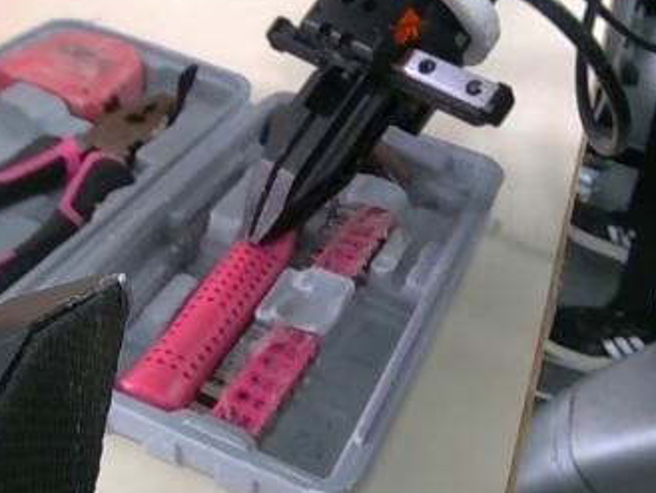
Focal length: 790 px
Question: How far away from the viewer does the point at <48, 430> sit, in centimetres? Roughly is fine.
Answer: 7 centimetres, roughly.

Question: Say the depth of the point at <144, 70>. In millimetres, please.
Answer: Somewhere near 387 millimetres.

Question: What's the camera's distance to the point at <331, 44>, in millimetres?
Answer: That's 269 millimetres.

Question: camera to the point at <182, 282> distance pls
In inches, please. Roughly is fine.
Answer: About 11 inches.

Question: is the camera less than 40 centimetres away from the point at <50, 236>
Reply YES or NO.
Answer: YES.

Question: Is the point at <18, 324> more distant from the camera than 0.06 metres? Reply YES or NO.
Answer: YES.

